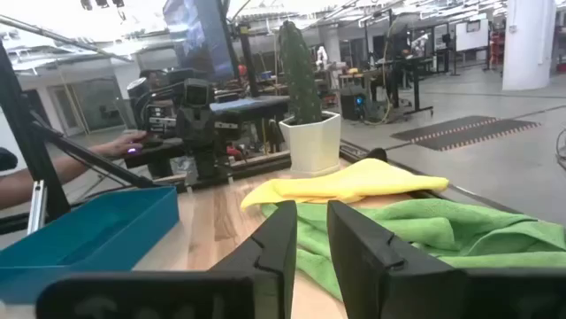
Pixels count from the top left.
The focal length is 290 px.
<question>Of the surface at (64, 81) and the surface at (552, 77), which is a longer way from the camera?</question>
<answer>The surface at (552, 77), by depth.</answer>
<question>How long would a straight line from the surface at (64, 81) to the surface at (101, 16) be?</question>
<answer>Close to 107 centimeters.</answer>
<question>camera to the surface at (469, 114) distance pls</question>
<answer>Its depth is about 422 centimeters.</answer>
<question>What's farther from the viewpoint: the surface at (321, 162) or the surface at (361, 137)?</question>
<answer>The more distant is the surface at (361, 137).</answer>
